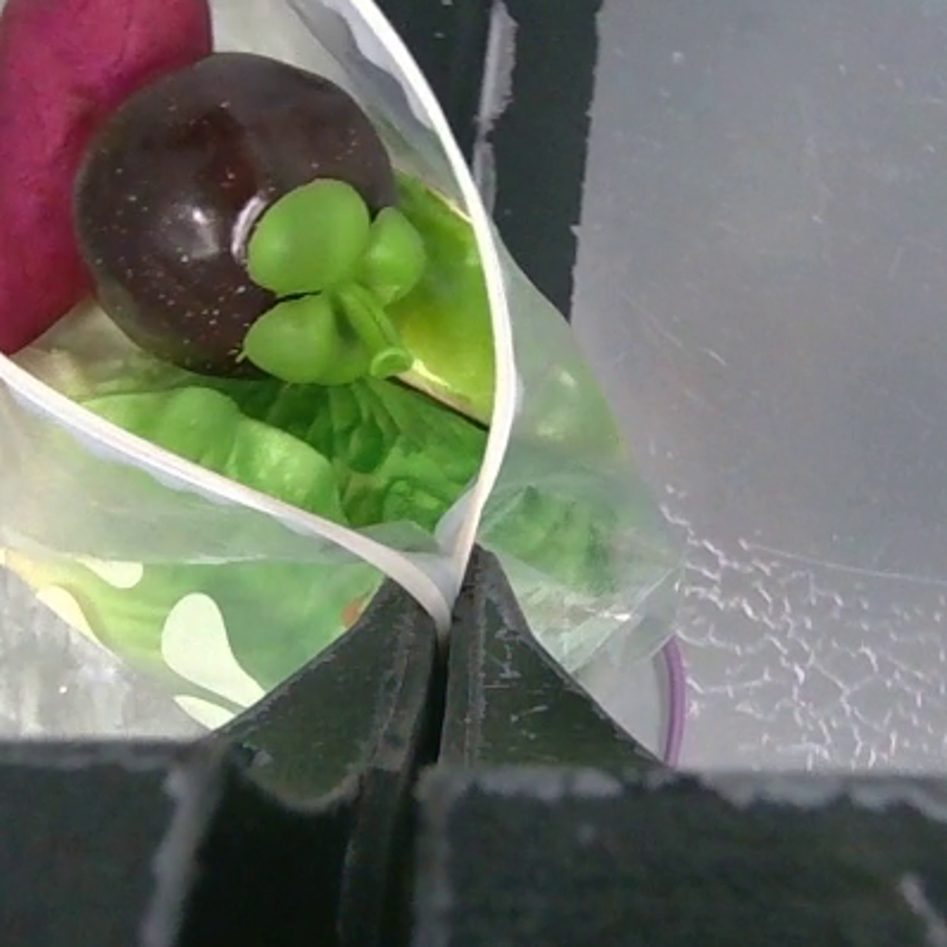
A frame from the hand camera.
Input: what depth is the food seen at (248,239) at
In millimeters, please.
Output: Approximately 184 mm
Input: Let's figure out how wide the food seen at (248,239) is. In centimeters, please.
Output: Approximately 6.4 cm
